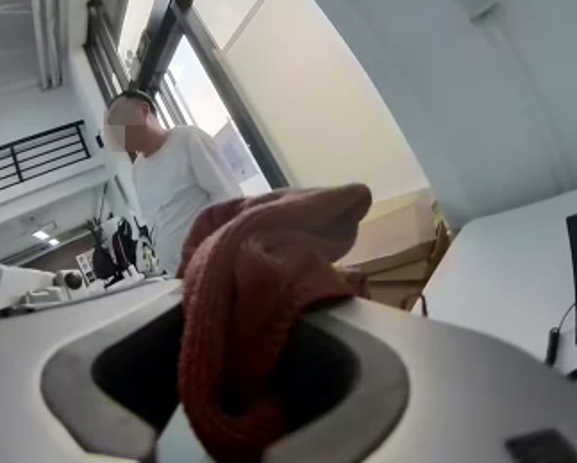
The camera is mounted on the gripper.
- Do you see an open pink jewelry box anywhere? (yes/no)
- No
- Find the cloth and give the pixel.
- x=263, y=303
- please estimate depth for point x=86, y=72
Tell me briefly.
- Point x=86, y=72 sits 2.72 m from the camera.
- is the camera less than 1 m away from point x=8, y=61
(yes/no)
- No
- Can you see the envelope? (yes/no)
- No
